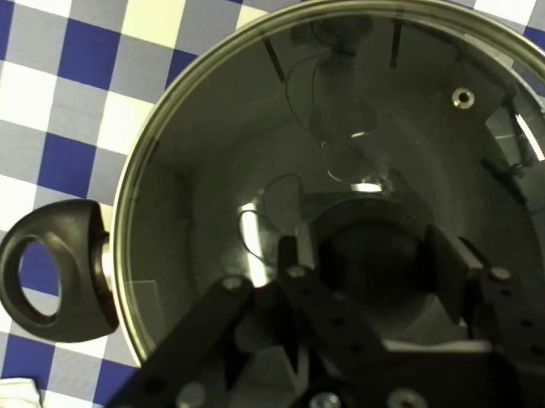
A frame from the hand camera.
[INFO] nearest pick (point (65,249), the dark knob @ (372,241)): dark knob @ (372,241)
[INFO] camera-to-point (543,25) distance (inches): 11
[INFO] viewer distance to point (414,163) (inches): 8
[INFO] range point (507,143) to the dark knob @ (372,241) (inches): 4
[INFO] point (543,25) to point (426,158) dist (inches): 7
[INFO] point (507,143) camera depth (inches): 8
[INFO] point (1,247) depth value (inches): 9
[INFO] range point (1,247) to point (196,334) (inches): 7
